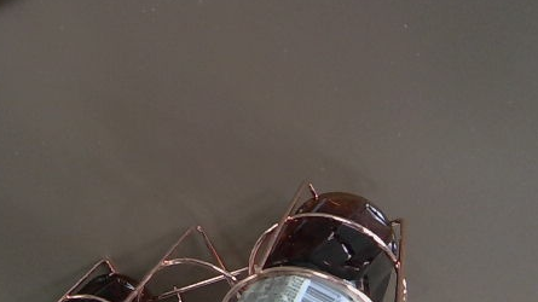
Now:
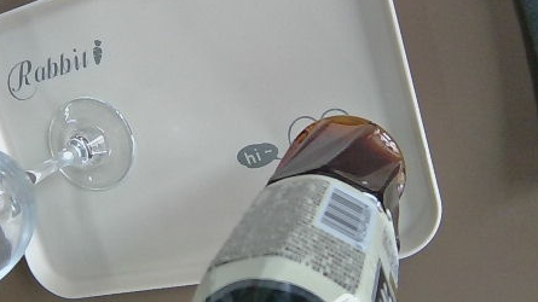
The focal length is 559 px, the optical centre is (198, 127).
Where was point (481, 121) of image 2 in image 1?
out of view
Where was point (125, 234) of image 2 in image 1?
out of view
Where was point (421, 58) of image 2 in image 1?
out of view
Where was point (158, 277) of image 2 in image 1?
out of view
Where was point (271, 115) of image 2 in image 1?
out of view
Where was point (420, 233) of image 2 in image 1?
out of view
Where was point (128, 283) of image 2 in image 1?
out of view
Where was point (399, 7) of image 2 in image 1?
out of view
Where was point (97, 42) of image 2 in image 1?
out of view
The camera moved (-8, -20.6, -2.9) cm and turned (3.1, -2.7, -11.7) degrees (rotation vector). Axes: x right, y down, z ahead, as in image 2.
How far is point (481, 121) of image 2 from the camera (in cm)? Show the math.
Same point in image 1: out of view, so can't triangulate
Depth ≈ 32.2 cm
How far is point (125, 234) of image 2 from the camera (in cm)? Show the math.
Same point in image 1: out of view, so can't triangulate
Depth ≈ 41.8 cm
